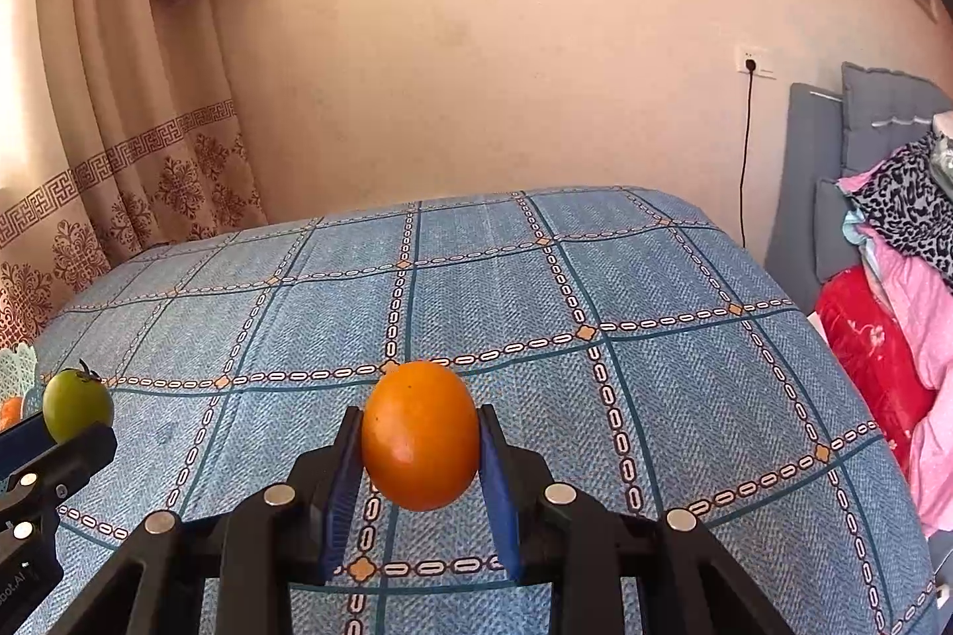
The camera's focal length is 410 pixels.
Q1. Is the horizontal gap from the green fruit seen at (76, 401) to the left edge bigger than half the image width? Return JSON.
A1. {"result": "no"}

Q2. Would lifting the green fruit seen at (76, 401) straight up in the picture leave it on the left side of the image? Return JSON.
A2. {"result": "yes"}

